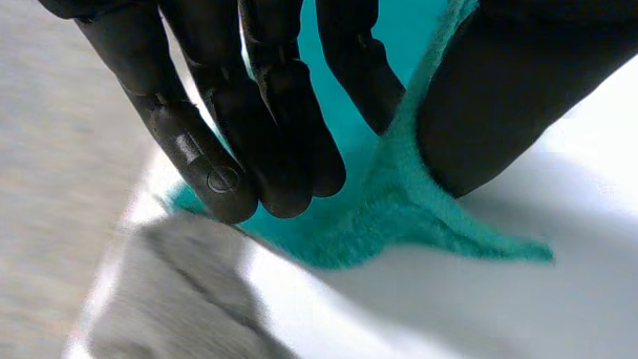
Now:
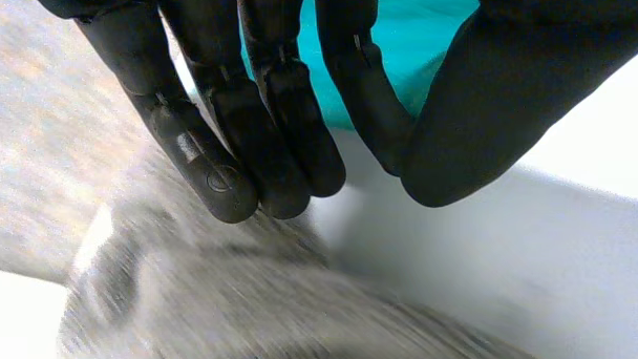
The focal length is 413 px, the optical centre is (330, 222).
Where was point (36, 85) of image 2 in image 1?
[19, 201]
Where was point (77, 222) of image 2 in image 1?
[63, 322]
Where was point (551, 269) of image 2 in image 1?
out of view
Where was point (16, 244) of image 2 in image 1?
[3, 353]
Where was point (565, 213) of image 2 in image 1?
[455, 348]
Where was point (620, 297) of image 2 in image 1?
out of view
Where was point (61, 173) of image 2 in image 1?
[46, 278]
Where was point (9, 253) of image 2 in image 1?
out of view
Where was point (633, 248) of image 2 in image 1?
out of view
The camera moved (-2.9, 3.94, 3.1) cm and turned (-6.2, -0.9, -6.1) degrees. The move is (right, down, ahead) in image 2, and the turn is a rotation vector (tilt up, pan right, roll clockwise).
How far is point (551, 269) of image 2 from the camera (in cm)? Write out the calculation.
Match in image 1: out of view, so can't triangulate
Depth ≈ 12.7 cm
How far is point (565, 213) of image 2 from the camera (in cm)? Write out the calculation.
Match in image 1: (455, 348)
Lens distortion: small
Without the rotation = (455, 348) rotated by (6.2, 0.9, 6.1) degrees = (447, 314)
Disparity in x = 447 - 565 = -118 px
Pixels from centre = 447 - 330 = 117 px
Depth = (focal length · move right - pixels from centre · move ahead) / disparity = (413 · (-2.9) - 117 · 3.1) / (-118) = (-1197.7 - 362.7) / (-118) = -1560.4 / (-118) = 13.2 cm
